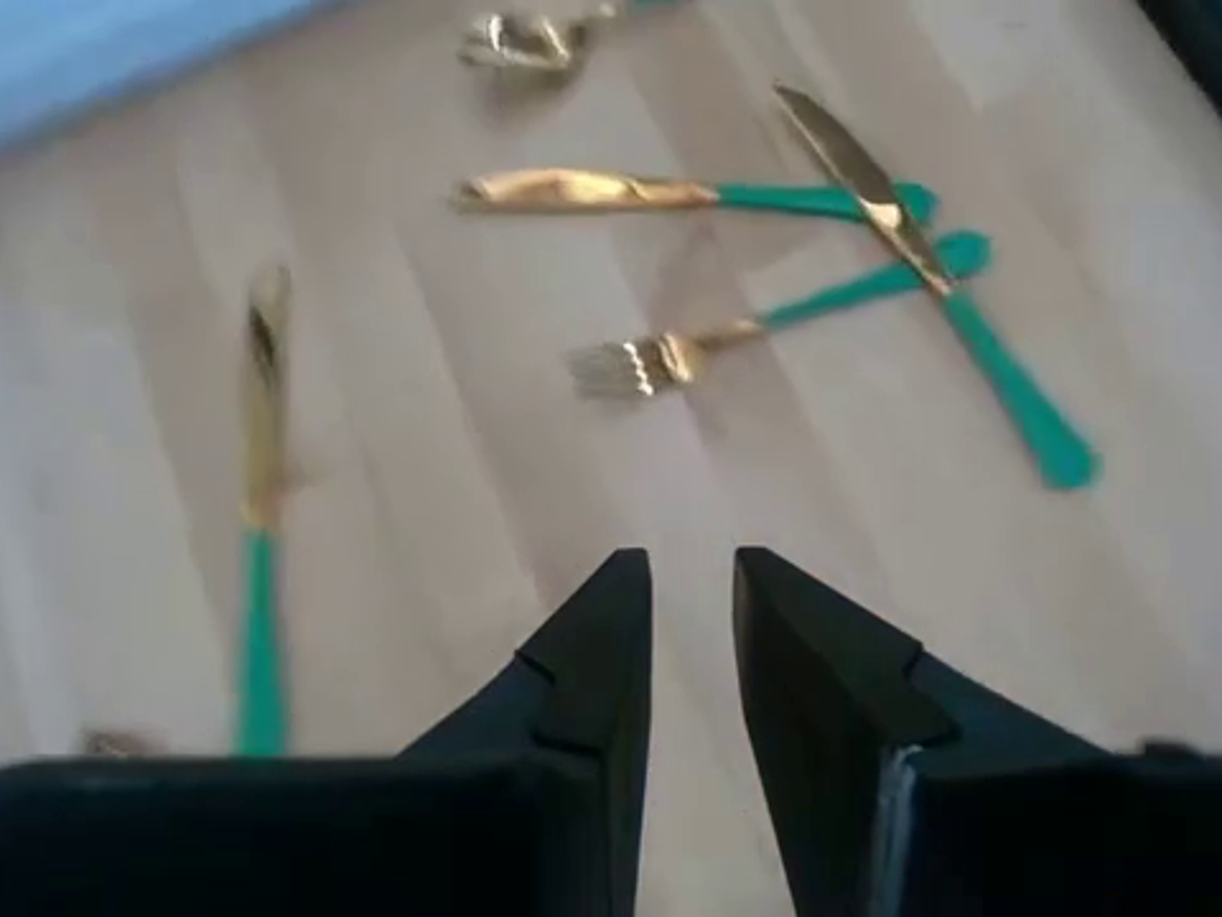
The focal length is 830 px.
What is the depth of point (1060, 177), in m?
0.39
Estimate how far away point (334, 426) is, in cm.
38.9
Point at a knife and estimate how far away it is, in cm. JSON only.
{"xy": [1065, 457], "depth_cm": 35.5}
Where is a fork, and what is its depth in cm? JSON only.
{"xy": [642, 368], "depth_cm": 38.3}
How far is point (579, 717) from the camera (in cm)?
6.6
